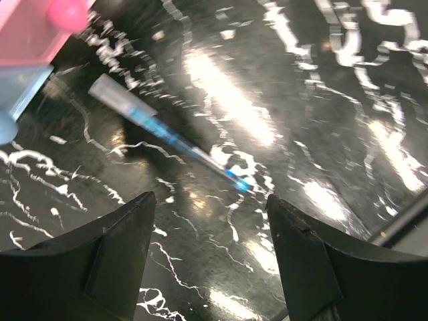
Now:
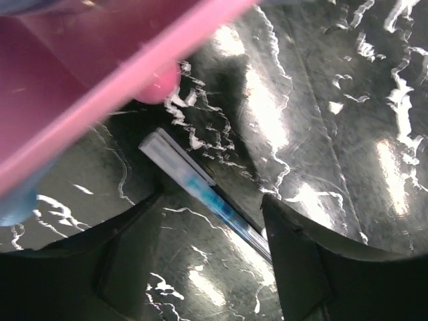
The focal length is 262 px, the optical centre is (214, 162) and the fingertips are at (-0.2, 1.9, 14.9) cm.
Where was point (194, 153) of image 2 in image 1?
[134, 92]
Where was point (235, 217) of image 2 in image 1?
[179, 138]
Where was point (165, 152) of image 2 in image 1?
[109, 91]
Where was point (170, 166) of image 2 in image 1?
[116, 102]
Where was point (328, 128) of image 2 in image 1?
[230, 52]
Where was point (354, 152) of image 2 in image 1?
[258, 67]
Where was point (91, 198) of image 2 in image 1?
[65, 146]
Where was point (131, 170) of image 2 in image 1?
[91, 116]
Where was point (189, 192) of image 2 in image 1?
[134, 120]
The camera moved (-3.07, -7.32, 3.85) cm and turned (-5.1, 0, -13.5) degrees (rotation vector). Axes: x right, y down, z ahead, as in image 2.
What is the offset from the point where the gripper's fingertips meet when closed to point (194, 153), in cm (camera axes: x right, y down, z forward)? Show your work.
In image 1: (134, 92)
Lens distortion: small
Corrected for the turn = (134, 92) rotated by (5.1, 0, 13.5) degrees = (153, 49)
Shift in y = 49 - 153 = -104 px
Pixels from centre = 49 - 162 = -113 px
Depth = (focal length * move down - pixels from centre * move ahead) / shift = (262 * (-7.32) - (-113) * 3.85) / (-104) = (-1917.84 - (-435.05)) / (-104) = -1482.79 / (-104) = 14.3 cm
Right of the camera = (x - centre x) * depth / focal length = (194 - 214) * 14.3 / 262 = -1.1 cm
Down from the camera = (y - centre y) * depth / focal length = (153 - 162) * 14.3 / 262 = -0.5 cm
Offset = (right, down, depth) - fingertips = (-1.1, -0.5, 14.3) - (-0.2, 1.9, 14.9) = (-0.9, -2.4, -0.6) cm
Would closing now pinch that exact spot? no
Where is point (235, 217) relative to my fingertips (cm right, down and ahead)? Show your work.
In image 1: (179, 138)
Lens distortion: small
Corrected for the turn = (179, 138) rotated by (5.1, 0, 13.5) degrees = (188, 107)
Shift in y = 107 - 217 = -110 px
Pixels from centre = 107 - 162 = -55 px
Depth = (focal length * move down - pixels from centre * move ahead) / shift = (262 * (-7.32) - (-55) * 3.85) / (-110) = (-1917.84 - (-211.75)) / (-110) = -1706.09 / (-110) = 15.5 cm
Right of the camera = (x - centre x) * depth / focal length = (235 - 214) * 15.5 / 262 = 1.2 cm
Down from the camera = (y - centre y) * depth / focal length = (217 - 162) * 15.5 / 262 = 3.3 cm
Offset = (right, down, depth) - fingertips = (1.2, 3.3, 15.5) - (-0.2, 1.9, 14.9) = (1.4, 1.4, 0.6) cm
Would closing now pinch that exact spot? maybe
